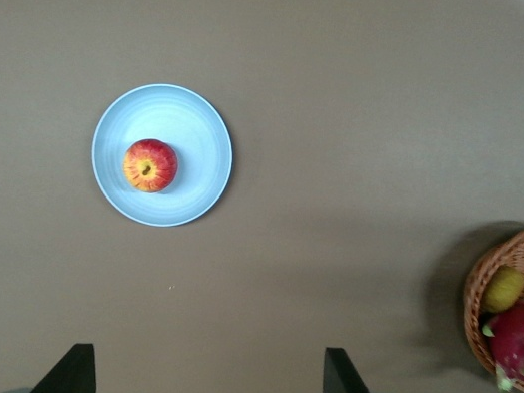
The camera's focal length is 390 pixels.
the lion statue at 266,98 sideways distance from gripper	not visible
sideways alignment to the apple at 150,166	left 9.9 cm
